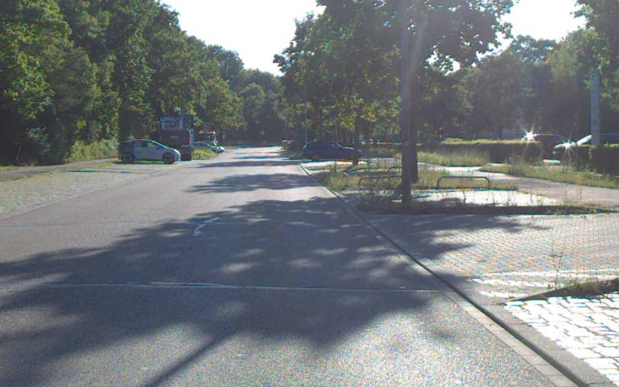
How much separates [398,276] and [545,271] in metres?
1.68

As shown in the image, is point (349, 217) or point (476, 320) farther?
point (349, 217)

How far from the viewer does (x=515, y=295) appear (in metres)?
9.69

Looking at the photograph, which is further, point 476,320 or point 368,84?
point 368,84

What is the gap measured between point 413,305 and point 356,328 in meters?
1.23

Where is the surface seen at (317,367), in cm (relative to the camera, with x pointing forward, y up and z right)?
(664, -112, 5)

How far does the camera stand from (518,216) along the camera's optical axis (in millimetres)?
18429

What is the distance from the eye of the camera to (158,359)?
22.5 ft

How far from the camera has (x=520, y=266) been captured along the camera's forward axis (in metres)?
11.8

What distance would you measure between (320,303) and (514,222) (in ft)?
28.8

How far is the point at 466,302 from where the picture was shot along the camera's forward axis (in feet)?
31.3

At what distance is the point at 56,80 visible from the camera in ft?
183

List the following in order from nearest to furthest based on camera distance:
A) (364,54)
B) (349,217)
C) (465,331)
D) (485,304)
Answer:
(465,331), (485,304), (349,217), (364,54)

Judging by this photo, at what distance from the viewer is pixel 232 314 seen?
8653 mm

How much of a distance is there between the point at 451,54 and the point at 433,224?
13999mm

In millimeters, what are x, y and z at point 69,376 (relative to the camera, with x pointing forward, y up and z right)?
(6314, -1127, -1556)

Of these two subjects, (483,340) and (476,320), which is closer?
(483,340)

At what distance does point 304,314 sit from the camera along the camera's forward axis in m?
8.72

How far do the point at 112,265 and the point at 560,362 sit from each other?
629cm

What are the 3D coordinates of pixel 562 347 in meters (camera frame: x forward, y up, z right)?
(7.38, -1.09, 1.87)

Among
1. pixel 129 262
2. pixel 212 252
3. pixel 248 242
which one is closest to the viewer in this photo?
pixel 129 262

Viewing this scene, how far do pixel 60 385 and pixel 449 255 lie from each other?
786 cm

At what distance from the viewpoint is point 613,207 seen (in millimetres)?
19067
